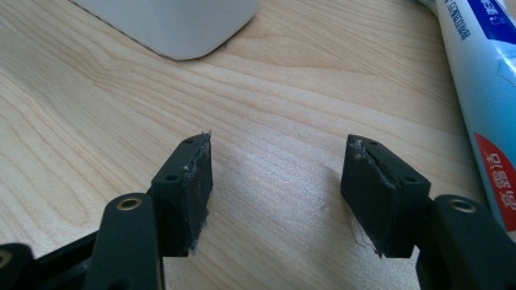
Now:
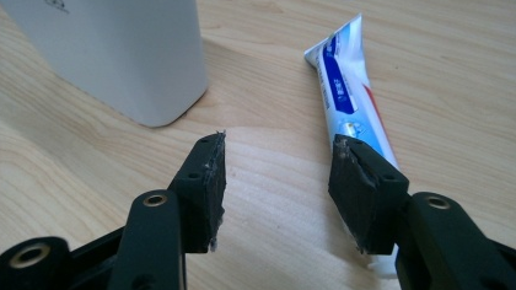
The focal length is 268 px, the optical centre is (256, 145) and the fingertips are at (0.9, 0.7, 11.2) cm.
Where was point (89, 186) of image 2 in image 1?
[84, 138]
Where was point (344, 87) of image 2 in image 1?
[496, 5]
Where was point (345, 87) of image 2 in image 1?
[498, 5]
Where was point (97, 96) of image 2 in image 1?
[102, 15]
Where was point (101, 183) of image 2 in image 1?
[102, 135]
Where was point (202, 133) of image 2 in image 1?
[249, 73]
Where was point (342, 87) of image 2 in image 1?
[492, 5]
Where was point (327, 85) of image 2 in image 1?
[463, 2]
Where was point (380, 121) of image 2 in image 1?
out of view
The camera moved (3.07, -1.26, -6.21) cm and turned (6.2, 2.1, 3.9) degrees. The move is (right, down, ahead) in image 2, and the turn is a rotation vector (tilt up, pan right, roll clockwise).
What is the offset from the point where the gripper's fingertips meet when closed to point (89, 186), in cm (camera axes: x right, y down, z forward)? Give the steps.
Match in image 1: (84, 138)
Lens distortion: small
Without the rotation = (84, 138) rotated by (-6.2, -2.1, -3.9) degrees = (70, 180)
Parallax in x = 70 - 89 = -19 px
Pixels from centre = 70 - 256 = -186 px
Depth = (focal length * move right - pixels from centre * move ahead) / parallax = (268 * 3.07 - (-186) * (-6.21)) / (-19) = (822.76 - 1155.06) / (-19) = -332.3 / (-19) = 17.5 cm
Right of the camera = (x - centre x) * depth / focal length = (89 - 256) * 17.5 / 268 = -10.9 cm
Down from the camera = (y - centre y) * depth / focal length = (186 - 145) * 17.5 / 268 = 2.7 cm
Offset = (right, down, depth) - fingertips = (-10.9, 2.7, 17.5) - (0.9, 0.7, 11.2) = (-11.8, 2.0, 6.3) cm
Would the fingertips close on that exact spot? no
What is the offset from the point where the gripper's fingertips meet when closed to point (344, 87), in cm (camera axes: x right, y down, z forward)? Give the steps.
Match in image 1: (496, 5)
Lens distortion: small
Without the rotation = (496, 5) rotated by (-6.2, -2.1, -3.9) degrees = (459, 29)
Parallax in x = 459 - 344 = 115 px
Pixels from centre = 459 - 256 = 203 px
Depth = (focal length * move right - pixels from centre * move ahead) / parallax = (268 * 3.07 - 203 * (-6.21)) / 115 = (822.76 - (-1260.63)) / 115 = 2083.39 / 115 = 18.1 cm
Right of the camera = (x - centre x) * depth / focal length = (344 - 256) * 18.1 / 268 = 5.9 cm
Down from the camera = (y - centre y) * depth / focal length = (87 - 145) * 18.1 / 268 = -3.9 cm
Offset = (right, down, depth) - fingertips = (5.9, -3.9, 18.1) - (0.9, 0.7, 11.2) = (5.0, -4.6, 6.9) cm
Would the fingertips close on that exact spot? no
